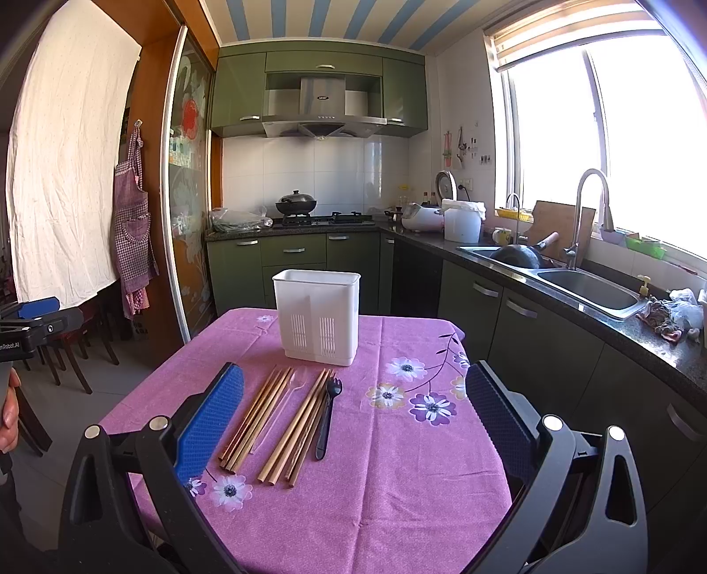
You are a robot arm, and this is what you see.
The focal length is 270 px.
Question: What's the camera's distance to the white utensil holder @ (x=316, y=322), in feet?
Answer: Roughly 1.5 ft

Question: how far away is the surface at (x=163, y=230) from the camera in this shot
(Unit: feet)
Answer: Roughly 3.7 ft

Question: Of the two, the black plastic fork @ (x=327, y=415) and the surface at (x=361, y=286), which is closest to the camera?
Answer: The black plastic fork @ (x=327, y=415)

